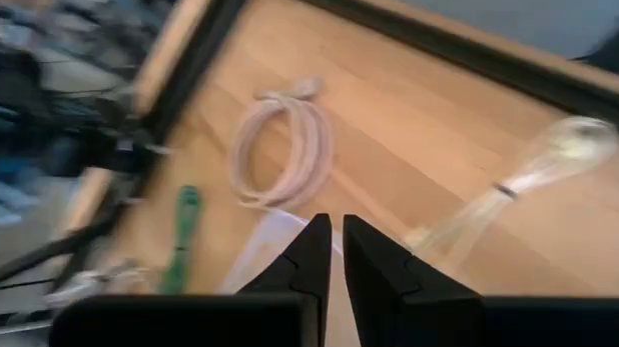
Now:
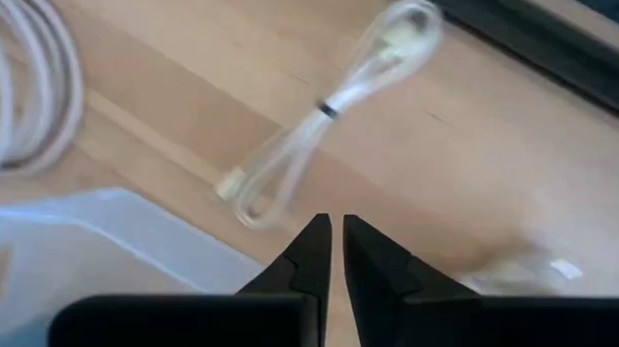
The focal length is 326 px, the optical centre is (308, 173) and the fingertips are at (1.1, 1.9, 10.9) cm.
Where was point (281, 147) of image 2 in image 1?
[463, 215]
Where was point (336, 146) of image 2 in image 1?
[511, 220]
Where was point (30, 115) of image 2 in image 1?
[293, 176]
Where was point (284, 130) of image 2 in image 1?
[466, 203]
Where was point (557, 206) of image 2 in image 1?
out of view
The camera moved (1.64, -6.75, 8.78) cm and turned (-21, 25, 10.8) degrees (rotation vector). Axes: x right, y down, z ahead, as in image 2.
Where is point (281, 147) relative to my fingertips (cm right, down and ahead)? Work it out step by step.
In image 1: (463, 215)
Lens distortion: small
Corrected for the turn = (463, 215) rotated by (21, -25, -10.8) degrees = (306, 79)
Shift in y = 79 − 147 = -68 px
Pixels from centre = 79 − 173 = -94 px
Depth = (focal length × move down − pixels from centre × move ahead) / shift = (326 × (-6.75) − (-94) × 8.78) / (-68) = (-2200.5 − (-825.32)) / (-68) = -1375.18 / (-68) = 20.2 cm
Right of the camera = (x − centre x) × depth / focal length = (281 − 308) × 20.2 / 326 = -1.7 cm
Down from the camera = (y − centre y) × depth / focal length = (147 − 173) × 20.2 / 326 = -1.6 cm
Offset = (right, down, depth) − fingertips = (-1.7, -1.6, 20.2) − (1.1, 1.9, 10.9) = (-2.8, -3.5, 9.3) cm
Is that point where the fingertips would close? no
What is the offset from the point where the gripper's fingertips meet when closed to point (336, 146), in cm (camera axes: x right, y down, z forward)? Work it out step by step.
In image 1: (511, 220)
Lens distortion: small
Corrected for the turn = (511, 220) rotated by (21, -25, -10.8) degrees = (344, 78)
Shift in y = 78 − 146 = -68 px
Pixels from centre = 78 − 173 = -95 px
Depth = (focal length × move down − pixels from centre × move ahead) / shift = (326 × (-6.75) − (-95) × 8.78) / (-68) = (-2200.5 − (-834.1)) / (-68) = -1366.4 / (-68) = 20.1 cm
Right of the camera = (x − centre x) × depth / focal length = (336 − 308) × 20.1 / 326 = 1.7 cm
Down from the camera = (y − centre y) × depth / focal length = (146 − 173) × 20.1 / 326 = -1.7 cm
Offset = (right, down, depth) − fingertips = (1.7, -1.7, 20.1) − (1.1, 1.9, 10.9) = (0.6, -3.6, 9.2) cm
Is that point where the fingertips would close? no
